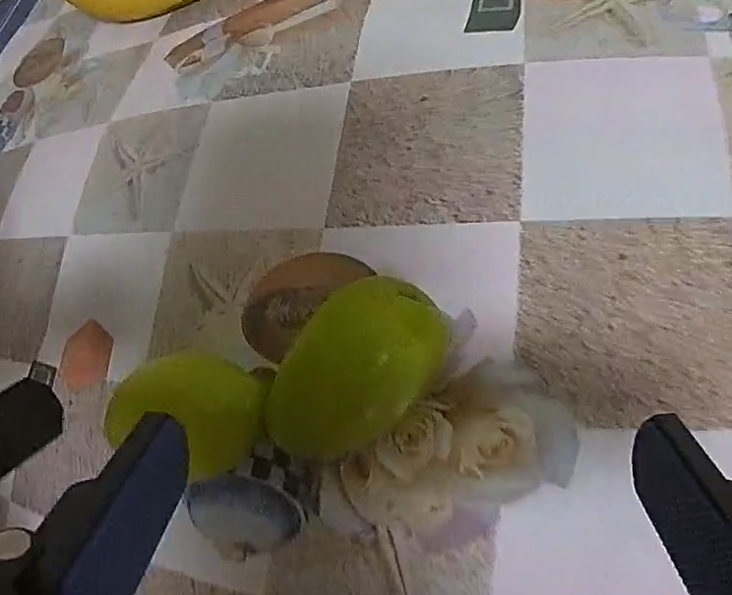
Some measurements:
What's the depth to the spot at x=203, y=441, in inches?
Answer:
6.3 inches.
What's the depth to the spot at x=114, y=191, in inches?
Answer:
9.8 inches.
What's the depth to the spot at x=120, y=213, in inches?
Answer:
9.5 inches.
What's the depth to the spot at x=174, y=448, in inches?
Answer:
4.3 inches.
